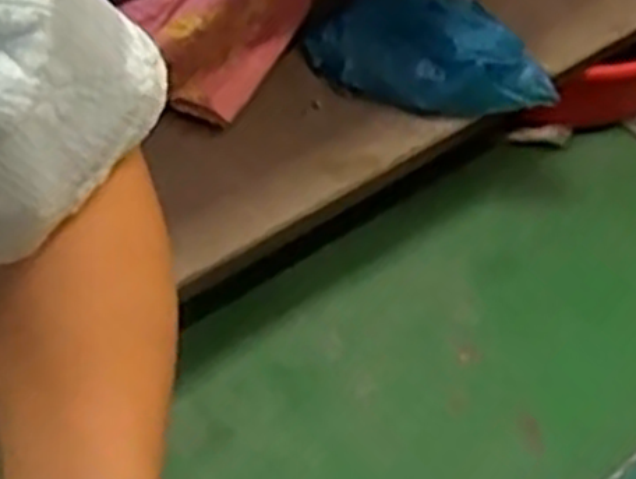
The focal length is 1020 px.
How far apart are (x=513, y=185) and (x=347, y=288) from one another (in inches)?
11.01

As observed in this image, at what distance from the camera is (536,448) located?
3.898 feet

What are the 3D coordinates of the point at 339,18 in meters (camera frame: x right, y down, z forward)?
(0.027, -0.270, 1.257)

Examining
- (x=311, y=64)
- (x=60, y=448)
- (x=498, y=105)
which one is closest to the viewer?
(x=60, y=448)

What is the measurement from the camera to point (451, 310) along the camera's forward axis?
1.297 meters

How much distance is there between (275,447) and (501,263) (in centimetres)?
38.5

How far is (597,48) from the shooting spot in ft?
4.447

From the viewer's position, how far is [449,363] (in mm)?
1257

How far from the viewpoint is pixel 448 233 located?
135.2 centimetres

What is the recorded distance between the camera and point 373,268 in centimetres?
133.2

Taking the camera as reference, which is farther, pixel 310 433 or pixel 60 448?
pixel 310 433

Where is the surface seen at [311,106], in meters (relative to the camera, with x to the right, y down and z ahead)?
(-0.007, -0.161, 1.246)

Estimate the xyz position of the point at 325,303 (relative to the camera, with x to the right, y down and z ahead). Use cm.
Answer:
(1.0, 8.2, 131.1)

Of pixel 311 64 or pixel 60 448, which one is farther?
pixel 311 64

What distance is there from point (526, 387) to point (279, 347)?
30.9 centimetres

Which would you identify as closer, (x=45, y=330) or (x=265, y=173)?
(x=45, y=330)

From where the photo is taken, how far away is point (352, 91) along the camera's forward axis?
4.082 ft

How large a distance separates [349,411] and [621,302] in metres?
0.392

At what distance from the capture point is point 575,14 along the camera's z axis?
4.433 ft

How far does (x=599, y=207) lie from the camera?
4.580 feet

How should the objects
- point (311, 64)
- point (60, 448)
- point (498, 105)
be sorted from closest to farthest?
point (60, 448) → point (498, 105) → point (311, 64)

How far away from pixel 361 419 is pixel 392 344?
4.25 inches

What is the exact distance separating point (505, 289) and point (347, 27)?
389mm
